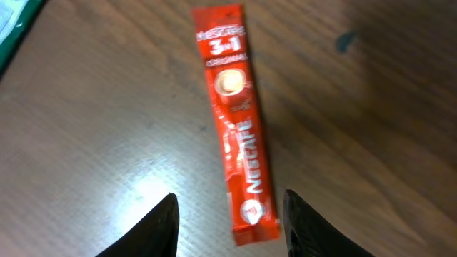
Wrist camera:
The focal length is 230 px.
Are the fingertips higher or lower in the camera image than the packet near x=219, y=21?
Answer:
Lower.
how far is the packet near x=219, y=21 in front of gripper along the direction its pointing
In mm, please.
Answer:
99
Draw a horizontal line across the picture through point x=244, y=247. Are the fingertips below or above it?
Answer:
Above.
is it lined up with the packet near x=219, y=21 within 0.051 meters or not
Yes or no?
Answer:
No.
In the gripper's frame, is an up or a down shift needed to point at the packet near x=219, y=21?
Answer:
up
